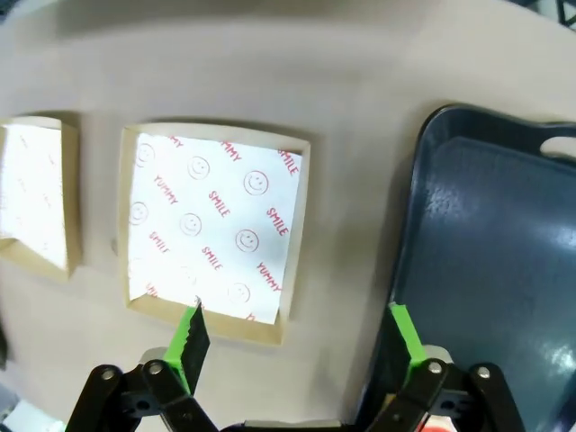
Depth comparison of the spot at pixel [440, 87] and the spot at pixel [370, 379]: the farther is the spot at pixel [370, 379].
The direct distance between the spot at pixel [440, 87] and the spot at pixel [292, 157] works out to 115 millimeters.
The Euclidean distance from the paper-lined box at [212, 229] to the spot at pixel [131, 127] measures 98 millimeters.
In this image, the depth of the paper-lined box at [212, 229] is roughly 243 millimeters.
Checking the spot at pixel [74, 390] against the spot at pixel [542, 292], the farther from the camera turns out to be the spot at pixel [74, 390].
